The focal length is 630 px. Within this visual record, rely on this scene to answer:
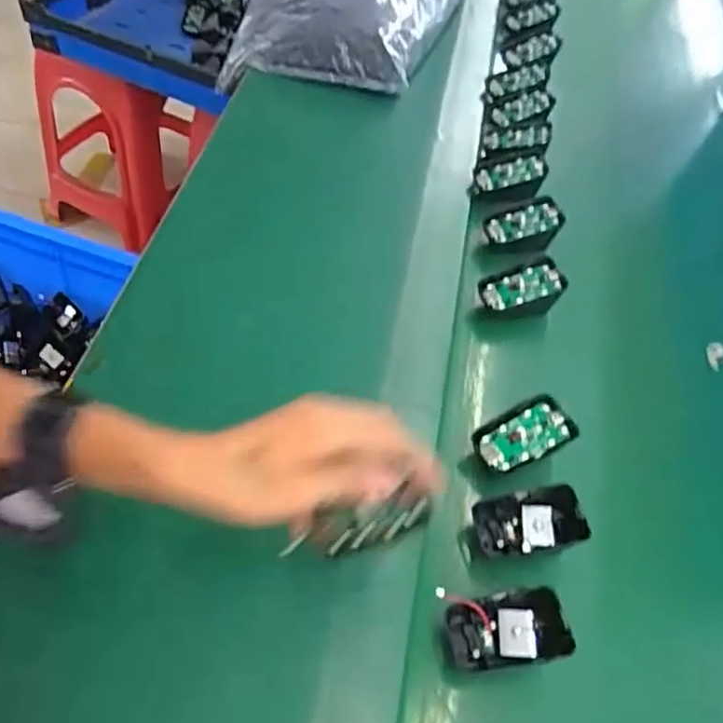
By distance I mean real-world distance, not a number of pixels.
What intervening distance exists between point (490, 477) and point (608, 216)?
1.372 feet

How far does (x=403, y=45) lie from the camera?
841 millimetres

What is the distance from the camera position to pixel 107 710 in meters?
0.361

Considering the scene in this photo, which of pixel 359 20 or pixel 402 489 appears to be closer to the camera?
pixel 402 489

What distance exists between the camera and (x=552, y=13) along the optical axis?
0.952 metres

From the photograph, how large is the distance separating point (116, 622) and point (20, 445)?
0.136 metres

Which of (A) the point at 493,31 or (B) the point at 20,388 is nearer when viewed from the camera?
(B) the point at 20,388

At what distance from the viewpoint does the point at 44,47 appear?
4.118 feet

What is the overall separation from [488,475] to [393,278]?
1.287 feet

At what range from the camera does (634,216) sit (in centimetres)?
79.3

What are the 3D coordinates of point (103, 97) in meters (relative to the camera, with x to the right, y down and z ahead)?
(-0.575, -0.581, 1.368)

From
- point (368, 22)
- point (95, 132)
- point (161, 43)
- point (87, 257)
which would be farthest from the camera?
point (95, 132)

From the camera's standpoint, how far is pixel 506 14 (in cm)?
96.4

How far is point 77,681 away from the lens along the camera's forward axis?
1.196 ft

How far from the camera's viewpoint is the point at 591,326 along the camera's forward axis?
2.587 feet

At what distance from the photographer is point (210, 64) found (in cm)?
122.0

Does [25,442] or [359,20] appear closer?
[25,442]

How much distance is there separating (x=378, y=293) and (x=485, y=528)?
1.515ft

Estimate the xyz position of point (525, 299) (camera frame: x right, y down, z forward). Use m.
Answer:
(0.141, -0.052, 0.595)

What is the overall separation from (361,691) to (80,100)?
1.963m

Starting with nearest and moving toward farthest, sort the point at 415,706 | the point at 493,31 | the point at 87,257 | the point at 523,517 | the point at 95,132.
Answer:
the point at 415,706 < the point at 523,517 < the point at 87,257 < the point at 493,31 < the point at 95,132

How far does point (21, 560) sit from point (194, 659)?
13.1cm

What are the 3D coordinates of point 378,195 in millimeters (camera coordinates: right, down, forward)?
(16, -211, 842)
